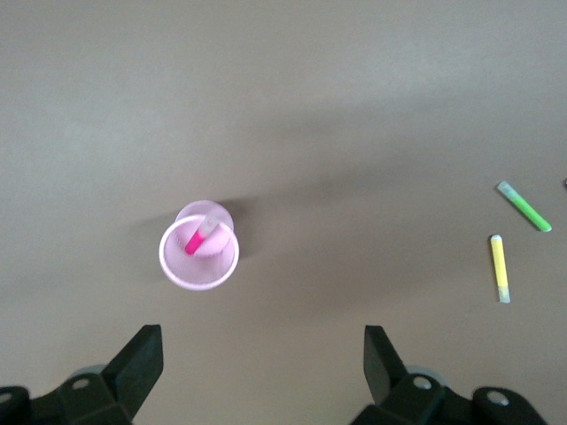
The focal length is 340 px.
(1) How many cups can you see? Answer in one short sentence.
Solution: There is one cup in view.
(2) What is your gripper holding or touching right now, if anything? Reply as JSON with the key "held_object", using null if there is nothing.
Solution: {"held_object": null}
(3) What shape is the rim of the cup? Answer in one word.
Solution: Round
(4) What's the as-the-crow-flies distance from the spot at (377, 245) to the pink marker at (201, 237)? Tell me briefly.
Solution: I get 0.283 meters.
